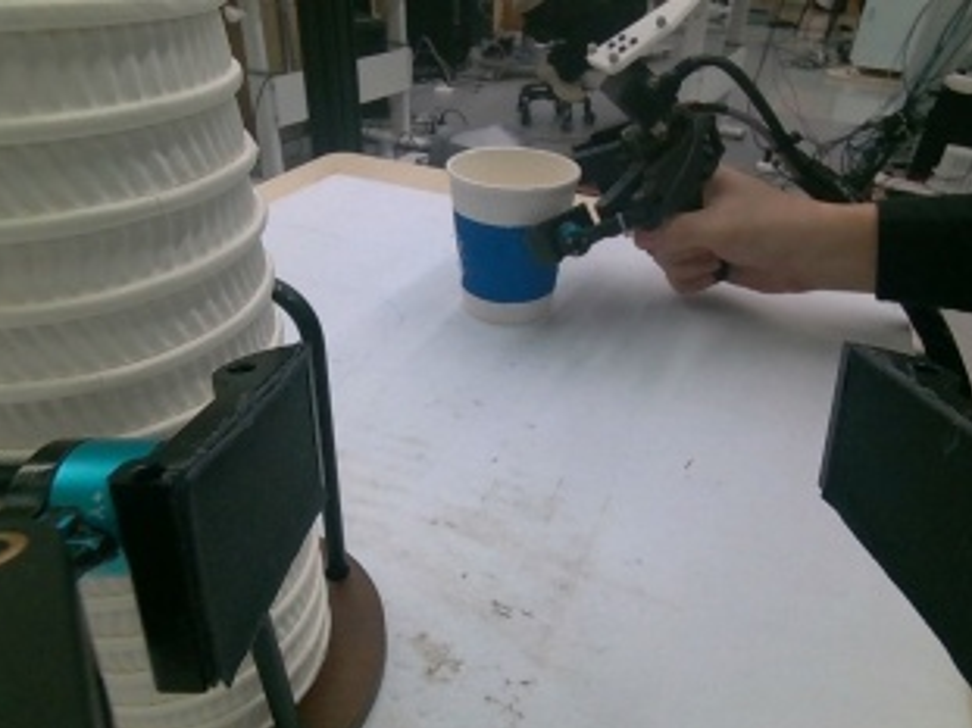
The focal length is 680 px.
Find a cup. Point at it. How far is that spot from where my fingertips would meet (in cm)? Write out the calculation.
Where the fingertips would meet: pixel (570, 419), depth: about 11.4 cm
Cup: pixel (495, 167), depth: about 42.9 cm
Forward = object depth - fingertip depth = 42.9 - 11.4 = 31.5 cm
Right of the fingertips: about -2.1 cm
Down from the fingertips: about -13.9 cm
Total distance = sqrt(forward^2 + right^2 + down^2) = sqrt(31.5^2 + (-2.1)^2 + (-13.9)^2) = 34.5 cm
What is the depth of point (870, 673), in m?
0.240
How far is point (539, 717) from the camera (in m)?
0.222
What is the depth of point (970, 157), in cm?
234.4
